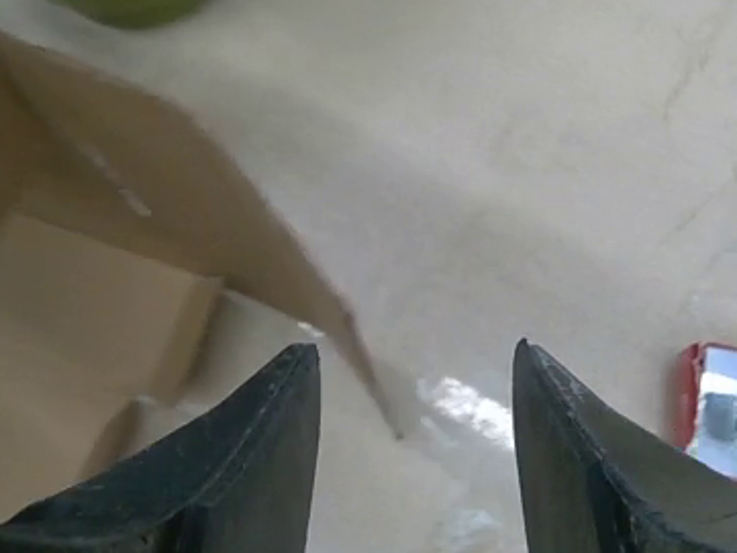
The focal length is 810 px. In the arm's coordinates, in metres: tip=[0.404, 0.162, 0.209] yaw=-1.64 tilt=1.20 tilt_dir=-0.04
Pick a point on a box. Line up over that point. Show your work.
Box: pixel (52, 219)
Where the gripper would land: (454, 455)
Error right in the picture ≈ -0.182 m
Error up in the picture ≈ 0.106 m
Picture right, in the arm's axes = (cos(yaw), sin(yaw)) = (cos(-1.64), sin(-1.64)) = (-0.069, -0.998)
Picture up, in the arm's axes = (-sin(yaw), cos(yaw)) = (0.998, -0.069)
Move = error right · picture right + error up · picture up = -0.182 · (-0.069, -0.998) + 0.106 · (0.998, -0.069) = (0.118, 0.174) m
Goal = tip + move = (0.404, 0.162) + (0.118, 0.174) = (0.522, 0.336) m
Length of the move = √(0.118² + 0.174²) = 0.210 m
Lined up before the move (within 0.02 m)? 0.210 ≥ 0.02, so no
